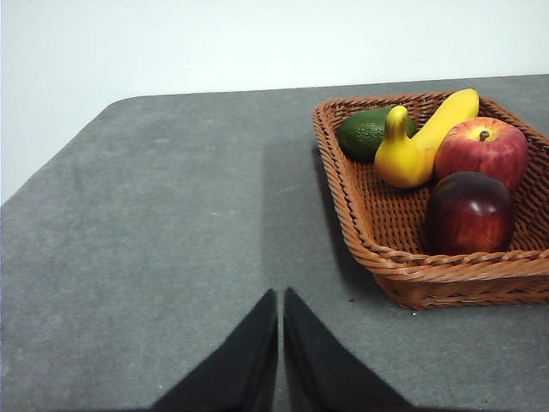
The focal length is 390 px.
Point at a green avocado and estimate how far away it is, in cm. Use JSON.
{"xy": [367, 132], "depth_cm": 40.0}
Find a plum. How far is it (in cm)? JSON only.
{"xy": [471, 213], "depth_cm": 25.5}
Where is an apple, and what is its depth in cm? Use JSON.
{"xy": [483, 149], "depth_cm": 30.5}
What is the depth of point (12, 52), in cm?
64.7
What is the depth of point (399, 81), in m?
0.706
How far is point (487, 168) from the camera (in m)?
0.302
